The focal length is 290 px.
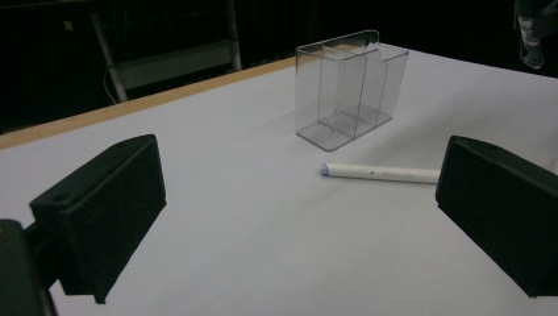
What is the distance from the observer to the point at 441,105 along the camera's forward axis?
40.3cm

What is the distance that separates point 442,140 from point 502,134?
2.88 inches

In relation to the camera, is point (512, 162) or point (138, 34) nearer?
point (512, 162)

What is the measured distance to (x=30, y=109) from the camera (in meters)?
1.547

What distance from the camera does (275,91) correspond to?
469 mm

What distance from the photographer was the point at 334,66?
0.265 metres

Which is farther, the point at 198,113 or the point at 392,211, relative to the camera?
the point at 198,113

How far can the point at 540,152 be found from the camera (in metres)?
0.305

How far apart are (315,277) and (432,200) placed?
132mm

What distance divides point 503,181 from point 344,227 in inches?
6.69

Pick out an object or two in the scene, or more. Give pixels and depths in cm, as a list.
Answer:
- white pen (380, 173): 27.2 cm
- holder (349, 90): 28.7 cm

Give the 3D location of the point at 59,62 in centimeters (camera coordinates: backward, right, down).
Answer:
(-147.2, -114.0, -49.8)

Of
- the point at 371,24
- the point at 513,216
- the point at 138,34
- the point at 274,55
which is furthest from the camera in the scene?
the point at 274,55

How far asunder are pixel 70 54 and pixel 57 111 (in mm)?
339

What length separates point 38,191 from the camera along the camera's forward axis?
0.279 meters

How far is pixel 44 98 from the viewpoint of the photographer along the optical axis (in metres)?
1.536

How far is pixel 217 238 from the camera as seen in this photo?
0.226 m

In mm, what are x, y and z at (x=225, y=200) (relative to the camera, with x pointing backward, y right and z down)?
(-261, -49, 39)
